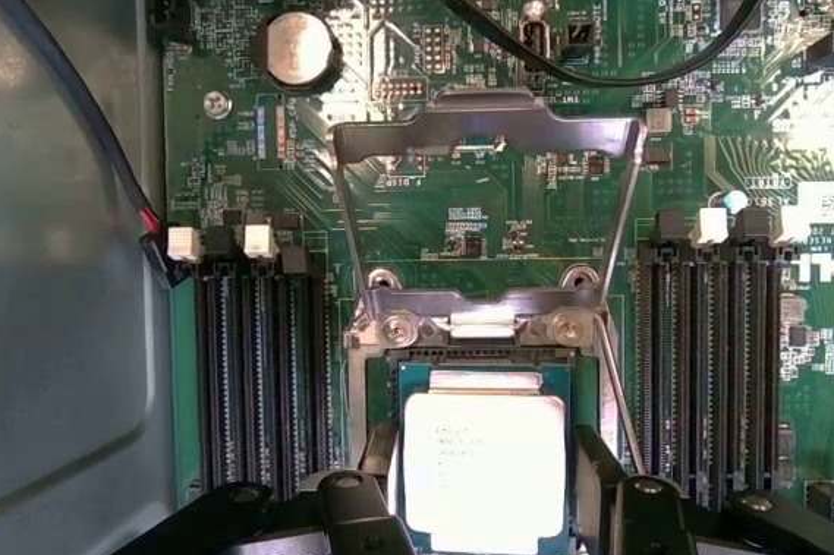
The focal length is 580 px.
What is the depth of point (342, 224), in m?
0.17
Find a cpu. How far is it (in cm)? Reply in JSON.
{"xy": [484, 475], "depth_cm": 15.2}
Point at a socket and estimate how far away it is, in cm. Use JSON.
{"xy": [377, 365], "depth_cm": 16.4}
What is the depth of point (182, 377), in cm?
16.8
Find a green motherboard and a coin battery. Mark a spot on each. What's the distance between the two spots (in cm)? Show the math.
Green motherboard: at (411, 191), depth ~ 16.4 cm
Coin battery: at (298, 50), depth ~ 15.9 cm
Offset across the image ~ 4.9 cm
Depth offset = 16.4 - 15.9 = 0.5 cm
Straight-line distance = sqrt(offset across the image**2 + depth offset**2) = sqrt(4.9**2 + 0.5**2) = 4.9 cm
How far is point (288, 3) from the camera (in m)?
0.16
